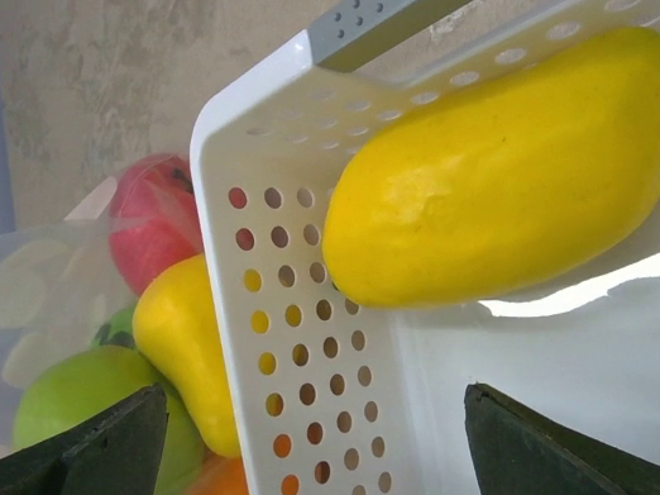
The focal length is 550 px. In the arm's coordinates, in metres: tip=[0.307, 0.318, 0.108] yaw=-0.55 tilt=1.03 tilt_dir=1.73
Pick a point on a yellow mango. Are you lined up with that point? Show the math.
Yellow mango: pixel (510, 171)
Where the gripper would land if it went straight down: (490, 364)
Offset right in the image ≈ 0.031 m
Offset up in the image ≈ 0.064 m
Image right, in the arm's axes = (cos(yaw), sin(yaw)) = (cos(-0.55), sin(-0.55)) = (0.853, -0.523)
Image up, in the arm's axes = (-sin(yaw), cos(yaw)) = (0.523, 0.853)
Move = offset right × image right + offset up × image up = 0.031 × (0.853, -0.523) + 0.064 × (0.523, 0.853) = (0.060, 0.038) m
New position = tip + move = (0.307, 0.318) + (0.060, 0.038) = (0.367, 0.356) m
Length of the move = √(0.060² + 0.038²) = 0.071 m
Lined up (within 0.02 m)? 0.071 ≥ 0.02, so no
